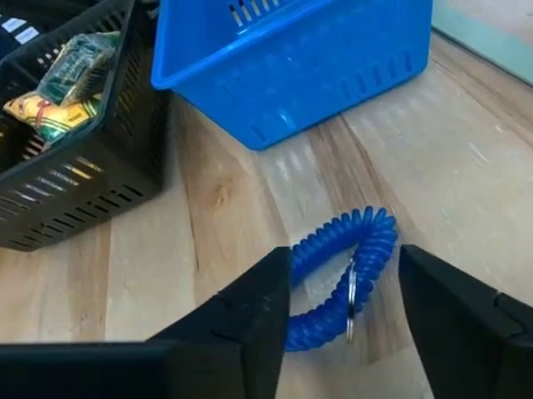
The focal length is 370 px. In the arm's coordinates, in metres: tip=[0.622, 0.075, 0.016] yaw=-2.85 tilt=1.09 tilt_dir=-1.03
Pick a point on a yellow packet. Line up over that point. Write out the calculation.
Yellow packet: at (53, 119)
Spot straight below the gripper: (361, 275)
Offset right in the image ≈ -0.130 m
Offset up in the image ≈ 0.085 m
Image right, in the arm's axes = (cos(yaw), sin(yaw)) = (cos(-2.85), sin(-2.85)) = (-0.958, -0.287)
Image up, in the arm's axes = (-sin(yaw), cos(yaw)) = (0.287, -0.958)
Move = offset right × image right + offset up × image up = -0.130 × (-0.958, -0.287) + 0.085 × (0.287, -0.958) = (0.149, -0.044) m
Goal = tip + move = (0.622, 0.075) + (0.149, -0.044) = (0.771, 0.031) m
Distance to move = √(0.149² + (-0.044)²) = 0.155 m
Lined up already (within 0.02 m)? 0.155 ≥ 0.02, so no
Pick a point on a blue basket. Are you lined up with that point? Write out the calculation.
Blue basket: at (271, 62)
Spot straight below the gripper: (361, 275)
Offset right in the image ≈ -0.015 m
Offset up in the image ≈ 0.071 m
Image right, in the arm's axes = (cos(yaw), sin(yaw)) = (cos(-2.85), sin(-2.85)) = (-0.958, -0.287)
Image up, in the arm's axes = (-sin(yaw), cos(yaw)) = (0.287, -0.958)
Move = offset right × image right + offset up × image up = -0.015 × (-0.958, -0.287) + 0.071 × (0.287, -0.958) = (0.035, -0.064) m
Goal = tip + move = (0.622, 0.075) + (0.035, -0.064) = (0.657, 0.011) m
Distance to move = √(0.035² + (-0.064)²) = 0.073 m
Lined up (within 0.02 m)? 0.073 ≥ 0.02, so no
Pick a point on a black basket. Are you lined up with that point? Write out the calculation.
Black basket: at (33, 196)
Spot straight below the gripper: (361, 275)
Offset right in the image ≈ -0.133 m
Offset up in the image ≈ 0.048 m
Image right, in the arm's axes = (cos(yaw), sin(yaw)) = (cos(-2.85), sin(-2.85)) = (-0.958, -0.287)
Image up, in the arm's axes = (-sin(yaw), cos(yaw)) = (0.287, -0.958)
Move = offset right × image right + offset up × image up = -0.133 × (-0.958, -0.287) + 0.048 × (0.287, -0.958) = (0.141, -0.008) m
Goal = tip + move = (0.622, 0.075) + (0.141, -0.008) = (0.763, 0.067) m
Distance to move = √(0.141² + (-0.008)²) = 0.141 m
Lined up (within 0.02 m)? 0.141 ≥ 0.02, so no
